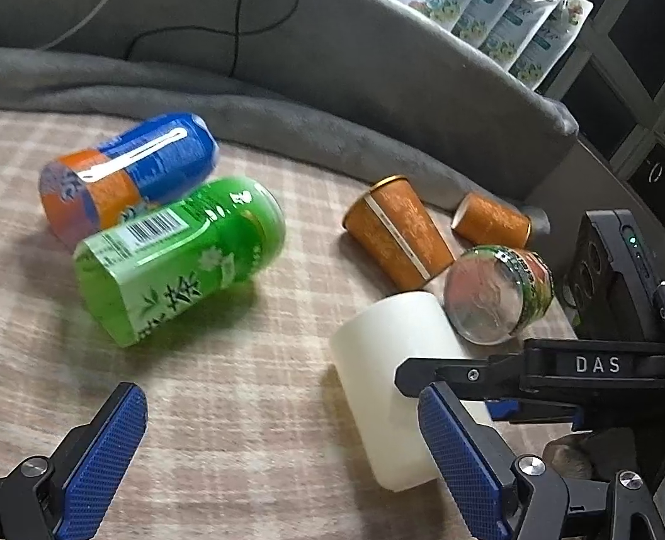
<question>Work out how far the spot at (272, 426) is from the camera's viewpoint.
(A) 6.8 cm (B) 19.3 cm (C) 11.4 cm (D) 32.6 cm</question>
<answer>B</answer>
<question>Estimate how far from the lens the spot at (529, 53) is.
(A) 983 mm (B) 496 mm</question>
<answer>B</answer>
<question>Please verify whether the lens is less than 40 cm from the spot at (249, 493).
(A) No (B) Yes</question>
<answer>B</answer>
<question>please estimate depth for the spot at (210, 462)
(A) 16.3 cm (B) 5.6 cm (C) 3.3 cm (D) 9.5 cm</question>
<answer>A</answer>
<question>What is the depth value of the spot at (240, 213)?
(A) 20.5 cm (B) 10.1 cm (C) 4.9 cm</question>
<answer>A</answer>
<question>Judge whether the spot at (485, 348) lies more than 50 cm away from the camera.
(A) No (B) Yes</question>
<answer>A</answer>
